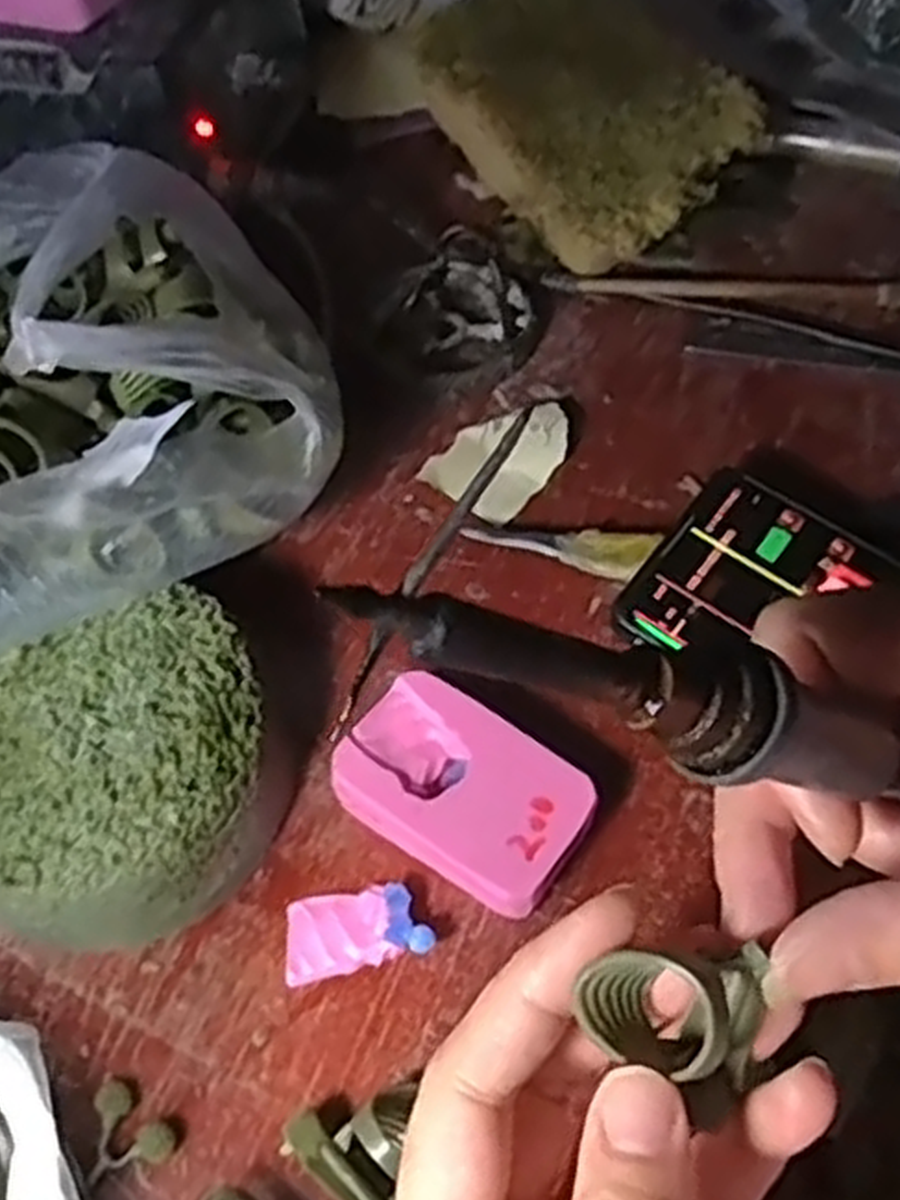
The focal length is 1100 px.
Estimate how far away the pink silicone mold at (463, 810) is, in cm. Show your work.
Opposite edges: (357, 721), (565, 861)
Physical size: about 7.4 cm
Size in pixels = sqrt((565 - 357)^2 + (861 - 721)^2) = 251 px
Distance from the camera = focal length * physical size / size in pixels = 1100 * 7.4 / 251 = 32.4 cm
